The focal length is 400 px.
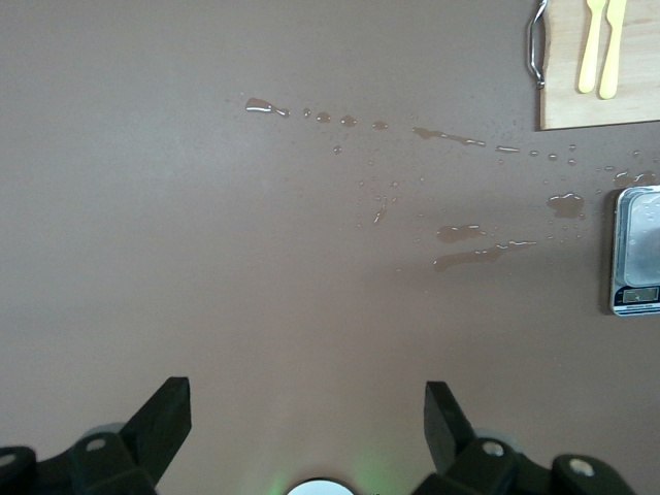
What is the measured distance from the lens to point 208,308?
2.108ft

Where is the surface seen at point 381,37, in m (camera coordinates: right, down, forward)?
(0.068, -0.304, 0.563)

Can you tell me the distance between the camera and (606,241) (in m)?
0.63

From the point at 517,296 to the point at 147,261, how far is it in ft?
1.94

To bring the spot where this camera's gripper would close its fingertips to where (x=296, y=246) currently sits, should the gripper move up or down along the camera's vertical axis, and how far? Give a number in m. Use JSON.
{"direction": "up", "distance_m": 0.070}

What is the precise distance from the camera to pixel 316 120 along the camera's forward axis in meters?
0.58

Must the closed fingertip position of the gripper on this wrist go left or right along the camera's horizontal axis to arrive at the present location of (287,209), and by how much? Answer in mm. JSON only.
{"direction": "left", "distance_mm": 60}

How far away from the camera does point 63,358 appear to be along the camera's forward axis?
656mm

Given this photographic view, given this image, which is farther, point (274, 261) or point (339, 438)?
point (339, 438)

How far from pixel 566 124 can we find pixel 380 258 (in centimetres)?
33.4

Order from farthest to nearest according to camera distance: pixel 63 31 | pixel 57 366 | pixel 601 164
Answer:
pixel 57 366, pixel 601 164, pixel 63 31

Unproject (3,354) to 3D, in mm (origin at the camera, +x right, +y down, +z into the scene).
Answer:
(-542, 168, 652)

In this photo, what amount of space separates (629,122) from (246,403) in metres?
0.74

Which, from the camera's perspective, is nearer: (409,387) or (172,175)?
(172,175)

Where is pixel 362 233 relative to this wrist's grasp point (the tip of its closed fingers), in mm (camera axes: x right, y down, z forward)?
(56, -91, 457)

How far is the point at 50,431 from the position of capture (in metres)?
0.68

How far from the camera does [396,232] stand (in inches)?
24.46

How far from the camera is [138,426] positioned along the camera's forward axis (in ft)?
0.38

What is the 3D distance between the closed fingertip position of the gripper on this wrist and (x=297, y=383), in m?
0.53

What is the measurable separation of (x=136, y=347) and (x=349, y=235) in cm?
39.4

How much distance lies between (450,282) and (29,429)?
754 millimetres

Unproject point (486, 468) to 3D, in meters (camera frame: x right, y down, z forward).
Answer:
(0.037, 0.053, 0.096)

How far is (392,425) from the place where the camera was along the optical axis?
0.69 m

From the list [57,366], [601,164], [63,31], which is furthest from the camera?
[57,366]

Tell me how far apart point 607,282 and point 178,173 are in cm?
69.7

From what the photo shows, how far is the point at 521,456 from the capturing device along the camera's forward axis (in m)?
0.10

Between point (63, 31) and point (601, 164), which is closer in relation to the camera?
point (63, 31)
